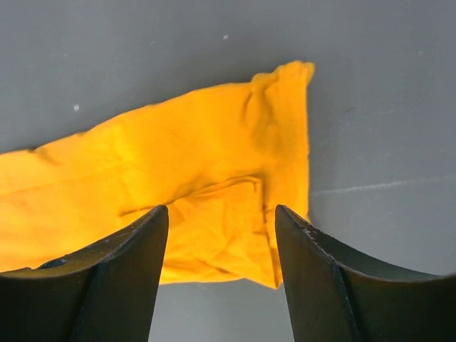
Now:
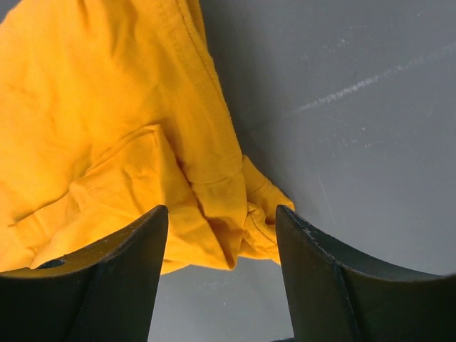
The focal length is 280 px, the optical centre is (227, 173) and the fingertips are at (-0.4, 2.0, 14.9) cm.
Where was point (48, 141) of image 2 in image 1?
[173, 168]
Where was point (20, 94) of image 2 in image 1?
[173, 137]
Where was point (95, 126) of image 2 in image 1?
[211, 167]
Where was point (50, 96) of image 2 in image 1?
[191, 142]
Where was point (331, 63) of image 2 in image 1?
[377, 165]
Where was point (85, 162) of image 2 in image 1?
[190, 187]
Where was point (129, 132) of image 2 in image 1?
[233, 177]
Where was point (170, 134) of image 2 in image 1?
[264, 186]
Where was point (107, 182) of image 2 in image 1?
[212, 206]
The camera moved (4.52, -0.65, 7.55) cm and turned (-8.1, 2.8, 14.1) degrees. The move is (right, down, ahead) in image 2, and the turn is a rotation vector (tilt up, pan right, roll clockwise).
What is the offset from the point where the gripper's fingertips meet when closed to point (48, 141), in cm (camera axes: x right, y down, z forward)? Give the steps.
Match in image 1: (173, 168)
Lens distortion: small
Corrected for the turn = (173, 168) rotated by (8.1, -2.8, -14.1) degrees = (154, 144)
Parallax in x = 154 - 48 = 106 px
Pixels from centre = 154 - 227 = -73 px
Depth = (focal length * move right - pixels from centre * move ahead) / parallax = (280 * 4.52 - (-73) * 7.55) / 106 = (1265.6 - (-551.15)) / 106 = 1816.75 / 106 = 17.1 cm
Right of the camera ~ -11.1 cm
Down from the camera ~ -2.0 cm
Offset = (right, down, depth) - fingertips = (-11.1, -2.0, 17.1) - (-0.4, 2.0, 14.9) = (-10.7, -4.0, 2.2) cm
If I closed now, would that point be between the fingertips? no
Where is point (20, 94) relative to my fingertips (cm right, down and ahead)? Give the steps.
Match in image 1: (173, 137)
Lens distortion: small
Corrected for the turn = (173, 137) rotated by (8.1, -2.8, -14.1) degrees = (145, 112)
Parallax in x = 145 - 20 = 125 px
Pixels from centre = 145 - 227 = -82 px
Depth = (focal length * move right - pixels from centre * move ahead) / parallax = (280 * 4.52 - (-82) * 7.55) / 125 = (1265.6 - (-619.1)) / 125 = 1884.7 / 125 = 15.1 cm
Right of the camera ~ -11.4 cm
Down from the camera ~ -4.3 cm
Offset = (right, down, depth) - fingertips = (-11.4, -4.3, 15.1) - (-0.4, 2.0, 14.9) = (-11.0, -6.3, 0.2) cm
If I closed now, would that point be between the fingertips? no
